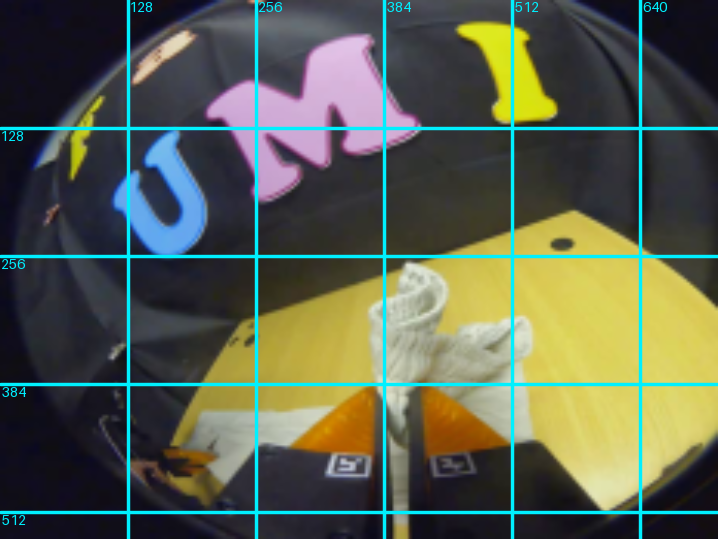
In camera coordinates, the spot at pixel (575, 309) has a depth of 279 millimeters.
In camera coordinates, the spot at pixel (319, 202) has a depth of 510 millimeters.
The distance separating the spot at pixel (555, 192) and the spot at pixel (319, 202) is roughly 583 millimeters.
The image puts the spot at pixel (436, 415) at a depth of 93 millimeters.
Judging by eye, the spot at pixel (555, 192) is 491 millimeters from the camera.
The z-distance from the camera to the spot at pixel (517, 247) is 492 millimeters.
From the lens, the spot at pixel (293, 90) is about 344 millimeters away.
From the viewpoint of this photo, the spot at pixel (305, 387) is 414 millimeters away.
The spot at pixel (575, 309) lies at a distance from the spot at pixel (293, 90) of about 622 millimeters.
